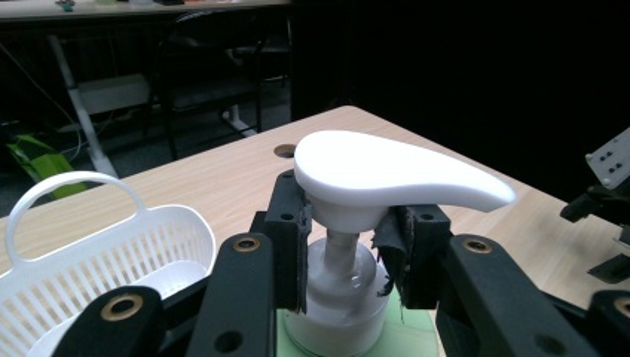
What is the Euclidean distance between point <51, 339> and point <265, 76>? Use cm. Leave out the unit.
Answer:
249
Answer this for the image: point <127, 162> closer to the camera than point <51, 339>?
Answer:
No.
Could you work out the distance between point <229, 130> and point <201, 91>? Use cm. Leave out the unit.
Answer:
57
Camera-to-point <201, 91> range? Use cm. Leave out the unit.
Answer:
134
